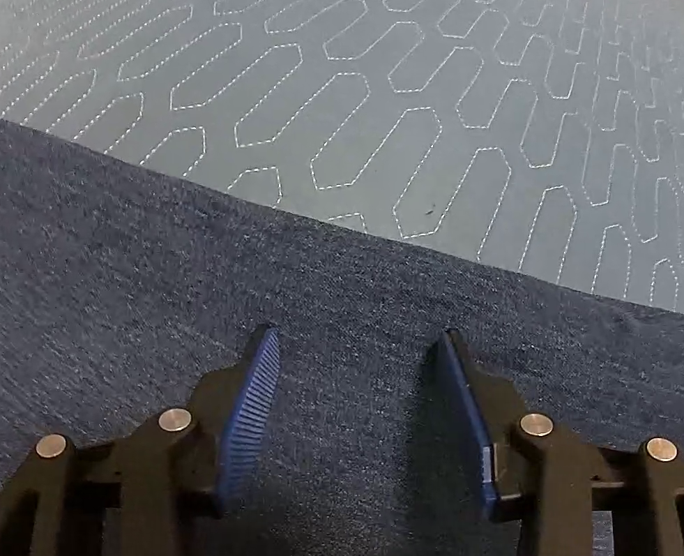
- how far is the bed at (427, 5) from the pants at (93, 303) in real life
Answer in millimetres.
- About 247 millimetres apart.
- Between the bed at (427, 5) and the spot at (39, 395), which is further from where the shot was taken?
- The bed at (427, 5), I'd say.
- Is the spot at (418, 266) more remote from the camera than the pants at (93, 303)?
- Yes.
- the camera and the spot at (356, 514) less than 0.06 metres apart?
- No.
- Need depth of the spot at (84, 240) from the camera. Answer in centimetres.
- Roughly 12.6 centimetres.
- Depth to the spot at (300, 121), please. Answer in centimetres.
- I'd estimate 16.8 centimetres.
